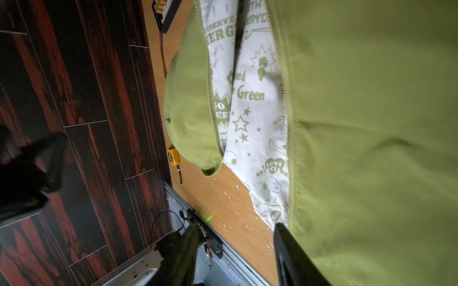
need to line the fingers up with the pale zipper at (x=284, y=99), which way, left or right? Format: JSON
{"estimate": "right"}

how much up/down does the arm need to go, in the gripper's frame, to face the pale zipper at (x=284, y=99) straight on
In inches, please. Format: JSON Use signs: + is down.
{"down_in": -1.4}

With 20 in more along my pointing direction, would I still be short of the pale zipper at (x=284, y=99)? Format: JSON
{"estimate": false}

